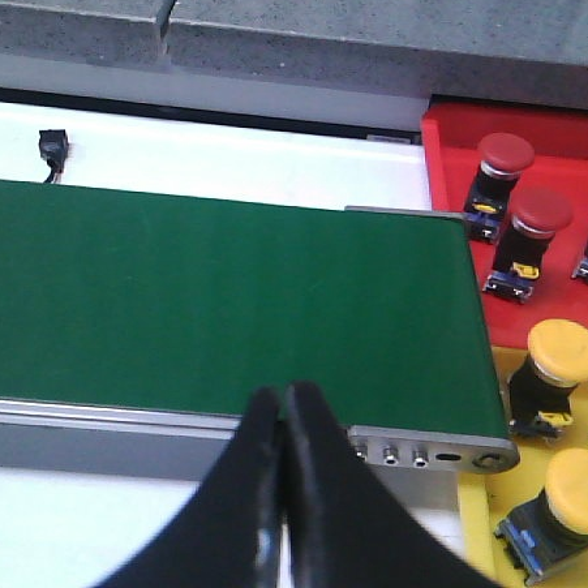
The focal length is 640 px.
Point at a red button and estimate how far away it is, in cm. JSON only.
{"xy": [506, 151], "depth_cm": 43.6}
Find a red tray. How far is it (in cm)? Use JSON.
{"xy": [584, 150], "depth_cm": 55.2}
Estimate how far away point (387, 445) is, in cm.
29.9
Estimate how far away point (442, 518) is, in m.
0.34
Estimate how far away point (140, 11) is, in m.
0.50
